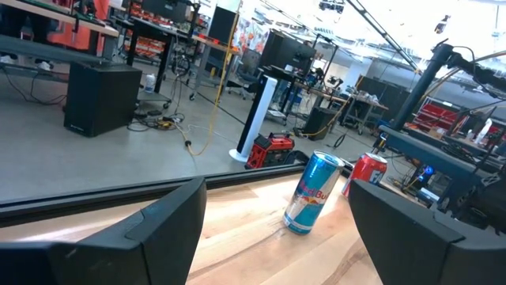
Moving straight along its axis, the tool tip reaches the level of the blue can at x=324, y=169 after 25.0 cm.
Relative to the jaws, the side-to-side position of the blue can at x=324, y=169 is 9.2 cm to the right.
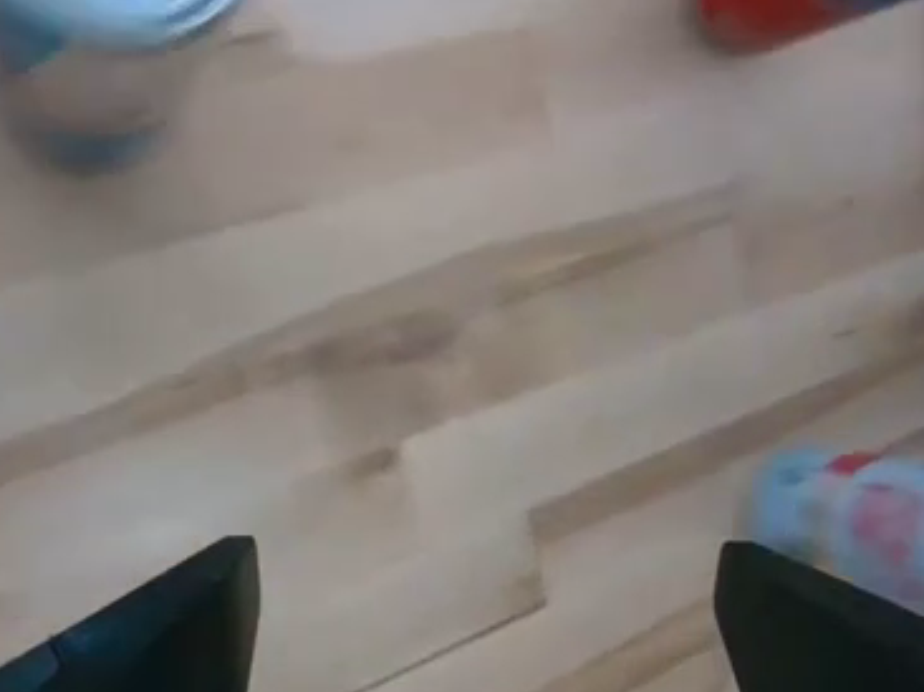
Moving straight along its axis, the tool tip reaches the level of the silver can at x=97, y=34 after 4.4 cm.
Relative to the jaws, the side-to-side position of the silver can at x=97, y=34 is 6.0 cm to the left.
